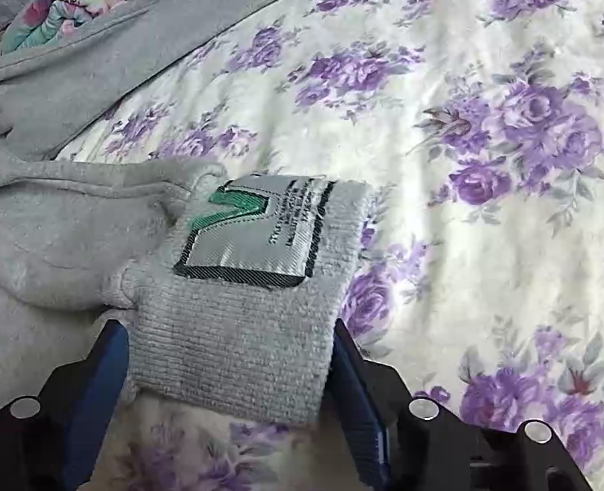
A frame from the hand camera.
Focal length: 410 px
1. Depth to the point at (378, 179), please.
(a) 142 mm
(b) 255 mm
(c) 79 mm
a
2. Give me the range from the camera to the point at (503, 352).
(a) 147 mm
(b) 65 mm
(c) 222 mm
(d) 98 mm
d
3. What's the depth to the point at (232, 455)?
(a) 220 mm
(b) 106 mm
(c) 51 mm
b
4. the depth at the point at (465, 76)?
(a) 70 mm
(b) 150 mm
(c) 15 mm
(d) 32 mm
b
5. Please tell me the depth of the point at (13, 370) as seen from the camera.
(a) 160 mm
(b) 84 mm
a
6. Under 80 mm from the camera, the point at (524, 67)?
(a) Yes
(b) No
b
